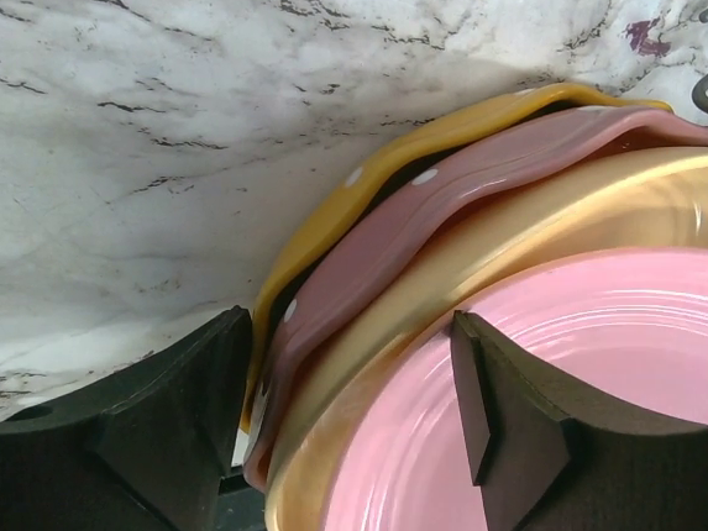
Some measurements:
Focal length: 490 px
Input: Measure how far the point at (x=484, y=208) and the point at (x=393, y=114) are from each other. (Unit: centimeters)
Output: 4 cm.
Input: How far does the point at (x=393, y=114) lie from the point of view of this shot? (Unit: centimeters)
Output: 14 cm.
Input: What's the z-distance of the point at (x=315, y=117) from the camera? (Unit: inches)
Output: 5 in.
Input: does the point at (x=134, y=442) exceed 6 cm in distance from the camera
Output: Yep.
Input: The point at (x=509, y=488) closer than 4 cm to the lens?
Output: Nope.
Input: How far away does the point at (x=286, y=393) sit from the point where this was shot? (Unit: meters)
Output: 0.13 m.
